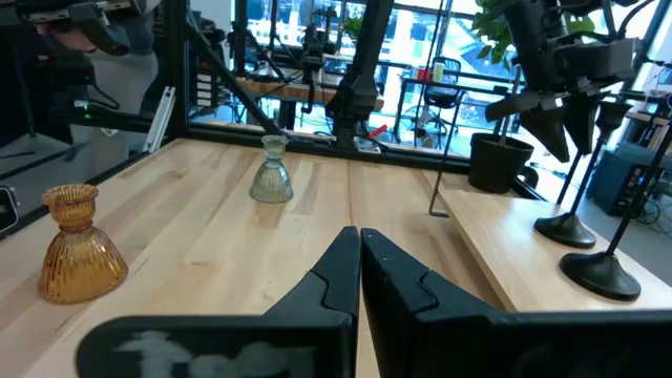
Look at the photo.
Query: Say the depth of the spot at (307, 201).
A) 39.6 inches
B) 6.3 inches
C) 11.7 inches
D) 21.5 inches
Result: D
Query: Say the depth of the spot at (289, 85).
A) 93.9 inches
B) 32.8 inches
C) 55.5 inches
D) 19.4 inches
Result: C
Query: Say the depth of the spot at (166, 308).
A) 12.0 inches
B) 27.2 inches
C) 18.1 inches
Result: A
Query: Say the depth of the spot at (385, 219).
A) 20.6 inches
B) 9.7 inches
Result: A
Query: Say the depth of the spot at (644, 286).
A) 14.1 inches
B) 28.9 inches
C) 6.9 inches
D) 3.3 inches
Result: A
